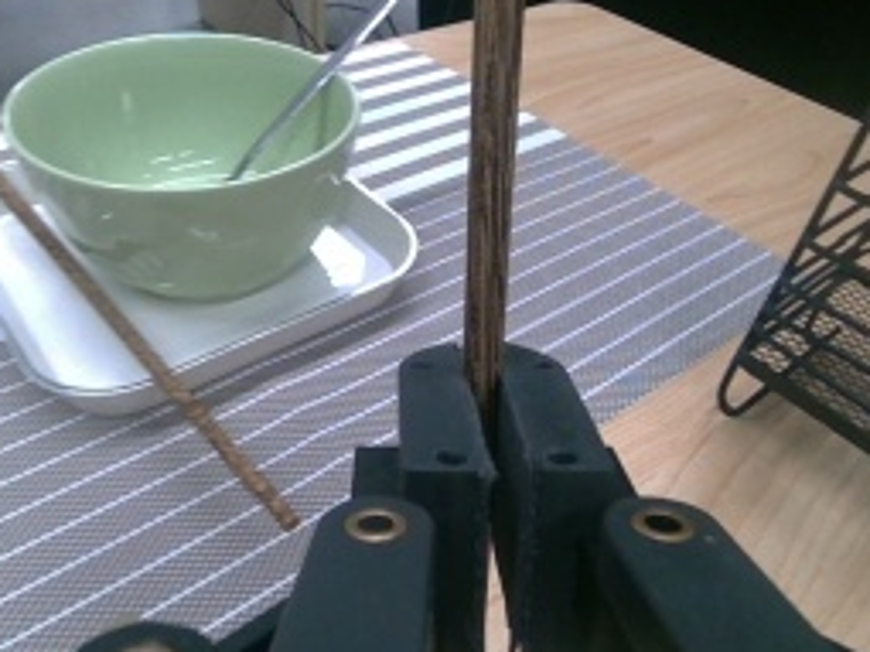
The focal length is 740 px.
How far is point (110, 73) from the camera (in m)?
0.288
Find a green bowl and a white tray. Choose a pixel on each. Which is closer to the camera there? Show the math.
Green bowl: at (134, 117), depth ≈ 29.8 cm
White tray: at (209, 339), depth ≈ 26.7 cm
Comparison: 26.7 < 29.8
Answer: white tray
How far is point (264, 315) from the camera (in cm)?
27.9
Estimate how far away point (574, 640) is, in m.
0.079
